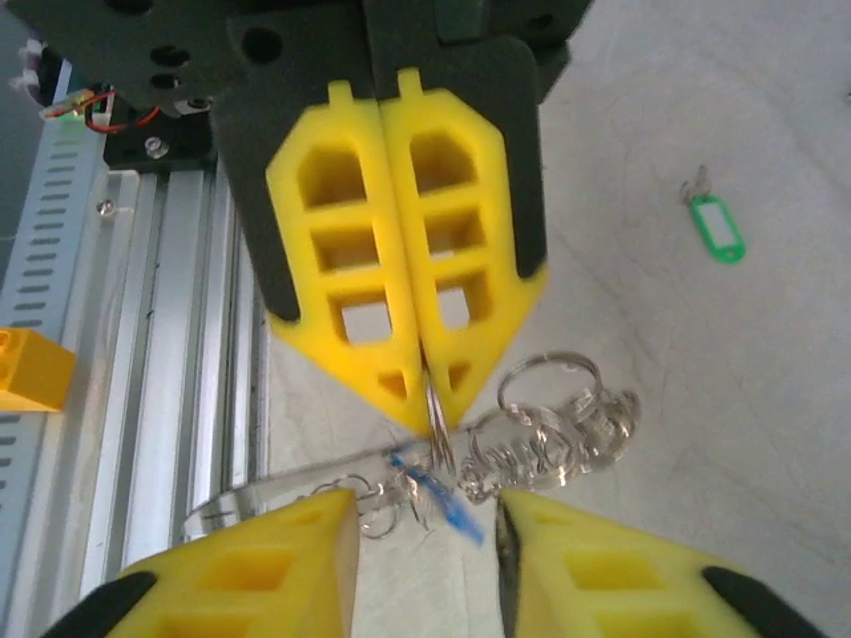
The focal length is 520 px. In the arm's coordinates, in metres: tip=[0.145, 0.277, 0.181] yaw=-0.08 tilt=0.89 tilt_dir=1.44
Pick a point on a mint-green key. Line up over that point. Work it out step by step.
Mint-green key: pixel (720, 229)
Going straight down, the gripper lands at: (408, 545)
Error right in the image ≈ 0.191 m
Error up in the image ≈ 0.176 m
Image right, in the arm's axes = (cos(yaw), sin(yaw)) = (cos(-0.08), sin(-0.08)) = (0.997, -0.080)
Image up, in the arm's axes = (-sin(yaw), cos(yaw)) = (0.080, 0.997)
Move = error right × image right + error up × image up = 0.191 × (0.997, -0.080) + 0.176 × (0.080, 0.997) = (0.205, 0.160) m
Target = tip + move = (0.145, 0.277) + (0.205, 0.160) = (0.350, 0.437) m
Distance to move = √(0.205² + 0.160²) = 0.260 m
Already lined up (within 0.02 m)? 0.260 ≥ 0.02, so no
